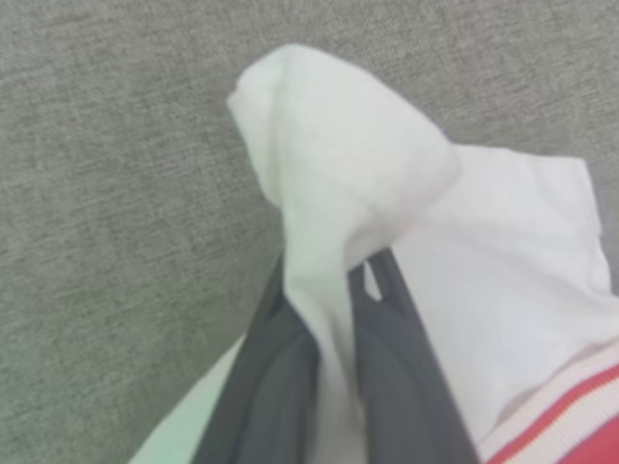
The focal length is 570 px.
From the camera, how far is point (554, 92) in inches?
6.04

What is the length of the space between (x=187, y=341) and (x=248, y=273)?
0.020 meters

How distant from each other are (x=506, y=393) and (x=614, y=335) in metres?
0.034

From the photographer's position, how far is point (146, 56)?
13.5 cm

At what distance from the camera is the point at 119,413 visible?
131 millimetres

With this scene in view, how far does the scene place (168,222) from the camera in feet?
0.441

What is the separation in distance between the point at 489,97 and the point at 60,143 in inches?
4.22

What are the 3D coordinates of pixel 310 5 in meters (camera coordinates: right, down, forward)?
(0.000, -0.058, 0.142)

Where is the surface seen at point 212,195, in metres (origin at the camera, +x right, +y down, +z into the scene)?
(-0.023, -0.009, 0.136)

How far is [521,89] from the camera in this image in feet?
0.497

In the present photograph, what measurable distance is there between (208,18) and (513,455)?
0.427ft

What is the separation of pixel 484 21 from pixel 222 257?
0.309ft

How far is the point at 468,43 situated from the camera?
14.9 cm

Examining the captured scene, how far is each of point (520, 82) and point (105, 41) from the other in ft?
0.352

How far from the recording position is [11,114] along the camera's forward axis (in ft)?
0.427

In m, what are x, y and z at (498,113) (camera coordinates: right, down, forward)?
(0.051, -0.032, 0.150)

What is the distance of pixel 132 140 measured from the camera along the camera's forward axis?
134 millimetres

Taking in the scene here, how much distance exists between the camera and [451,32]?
0.487 ft
